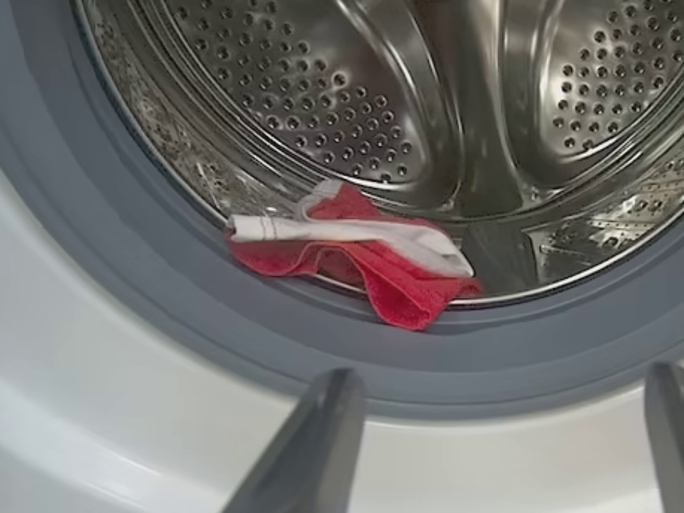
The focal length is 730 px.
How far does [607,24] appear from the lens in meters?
0.521

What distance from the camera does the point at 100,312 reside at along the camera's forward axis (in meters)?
0.300

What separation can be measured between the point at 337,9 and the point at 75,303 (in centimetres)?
34.2

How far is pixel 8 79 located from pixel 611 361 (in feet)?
0.780

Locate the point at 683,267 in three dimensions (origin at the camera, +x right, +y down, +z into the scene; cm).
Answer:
(14.0, 0.5, 28.1)

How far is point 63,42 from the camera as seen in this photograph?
270 mm

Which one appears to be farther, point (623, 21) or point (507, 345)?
point (623, 21)

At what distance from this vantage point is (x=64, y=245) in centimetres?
28.1

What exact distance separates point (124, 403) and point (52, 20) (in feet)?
0.494

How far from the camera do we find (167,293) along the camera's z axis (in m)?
0.292

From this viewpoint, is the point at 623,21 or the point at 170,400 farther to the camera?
the point at 623,21

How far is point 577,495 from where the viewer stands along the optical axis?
0.328 m

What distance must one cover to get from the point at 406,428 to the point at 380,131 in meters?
0.330

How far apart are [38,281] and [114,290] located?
28 mm

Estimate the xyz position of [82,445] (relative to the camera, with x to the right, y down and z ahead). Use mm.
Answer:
(-105, 79, 329)

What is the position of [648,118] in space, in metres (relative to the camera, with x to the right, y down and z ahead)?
(0.242, -0.110, 0.546)

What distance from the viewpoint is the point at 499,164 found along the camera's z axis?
0.586 meters

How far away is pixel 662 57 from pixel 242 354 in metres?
0.407

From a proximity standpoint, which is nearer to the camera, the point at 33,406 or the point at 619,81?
the point at 33,406

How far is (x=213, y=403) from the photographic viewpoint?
0.320 metres

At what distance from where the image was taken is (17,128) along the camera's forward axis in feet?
0.850
